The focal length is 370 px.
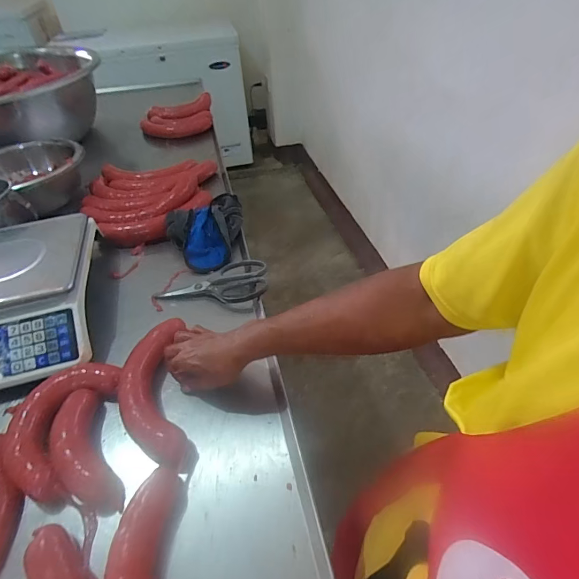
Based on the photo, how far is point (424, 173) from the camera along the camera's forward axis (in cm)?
107.1

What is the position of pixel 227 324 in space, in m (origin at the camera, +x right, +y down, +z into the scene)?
(-0.110, 0.061, 0.652)

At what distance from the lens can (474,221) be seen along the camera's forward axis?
1.08 metres

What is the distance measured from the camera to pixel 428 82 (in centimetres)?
85.5

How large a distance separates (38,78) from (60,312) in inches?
48.45

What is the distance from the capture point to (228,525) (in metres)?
0.41

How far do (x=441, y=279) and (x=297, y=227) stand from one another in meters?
1.87

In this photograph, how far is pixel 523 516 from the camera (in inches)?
7.96

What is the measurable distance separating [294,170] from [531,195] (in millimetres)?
2585

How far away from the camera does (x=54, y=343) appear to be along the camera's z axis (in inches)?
21.14

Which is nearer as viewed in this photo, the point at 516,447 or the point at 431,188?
the point at 516,447

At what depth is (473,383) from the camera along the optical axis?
0.35m

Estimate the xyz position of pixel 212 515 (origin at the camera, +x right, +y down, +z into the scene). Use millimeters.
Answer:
(-86, 252, 411)

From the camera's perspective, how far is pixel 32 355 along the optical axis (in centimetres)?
52.9

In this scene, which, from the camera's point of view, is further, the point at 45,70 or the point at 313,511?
the point at 45,70

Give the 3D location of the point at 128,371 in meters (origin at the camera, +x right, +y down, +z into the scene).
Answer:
(-0.226, 0.115, 0.518)

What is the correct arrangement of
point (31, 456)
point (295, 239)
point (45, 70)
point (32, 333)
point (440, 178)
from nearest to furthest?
point (31, 456), point (32, 333), point (440, 178), point (45, 70), point (295, 239)

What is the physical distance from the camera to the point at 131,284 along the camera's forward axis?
0.72 m

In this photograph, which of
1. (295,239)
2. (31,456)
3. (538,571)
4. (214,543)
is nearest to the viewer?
(538,571)

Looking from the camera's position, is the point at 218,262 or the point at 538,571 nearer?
the point at 538,571

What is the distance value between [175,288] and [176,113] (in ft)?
2.72

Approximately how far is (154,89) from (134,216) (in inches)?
43.58

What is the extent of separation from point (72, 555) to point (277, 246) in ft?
5.91
